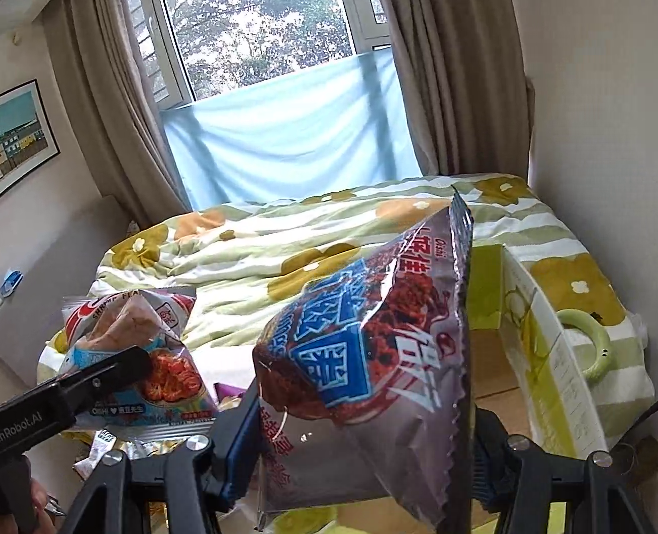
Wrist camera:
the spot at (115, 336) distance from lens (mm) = 195
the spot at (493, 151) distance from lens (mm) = 1239
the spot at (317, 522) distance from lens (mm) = 220
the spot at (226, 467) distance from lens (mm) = 67
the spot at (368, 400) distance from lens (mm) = 69
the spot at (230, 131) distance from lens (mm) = 1430
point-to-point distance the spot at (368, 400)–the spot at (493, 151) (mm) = 1507
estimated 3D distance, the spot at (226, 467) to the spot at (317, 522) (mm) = 240
